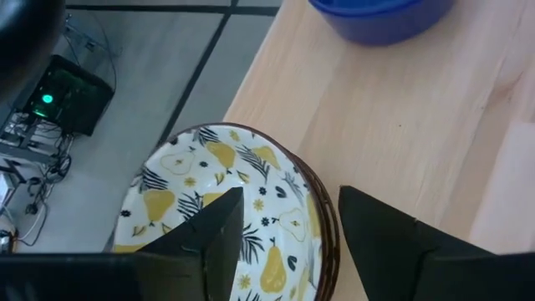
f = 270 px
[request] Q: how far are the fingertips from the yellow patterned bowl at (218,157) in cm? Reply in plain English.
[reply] I'd put it at 7.3 cm.
